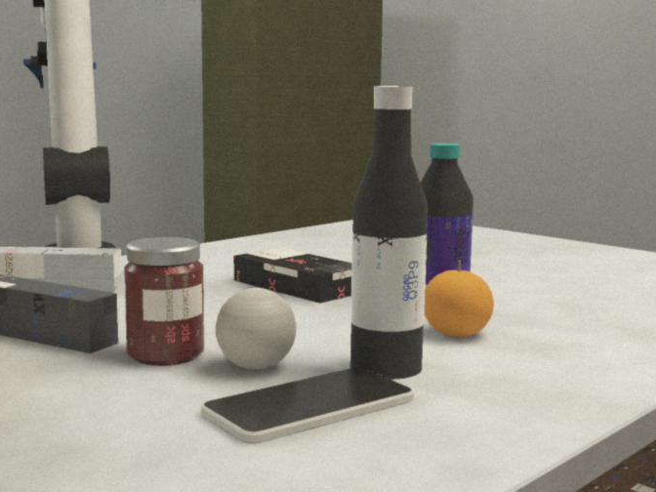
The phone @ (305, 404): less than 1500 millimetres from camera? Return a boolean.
True
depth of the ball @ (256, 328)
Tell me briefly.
That's 705 millimetres.
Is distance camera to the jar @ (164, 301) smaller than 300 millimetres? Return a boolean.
False
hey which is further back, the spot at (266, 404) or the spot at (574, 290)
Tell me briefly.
I'd go with the spot at (574, 290).
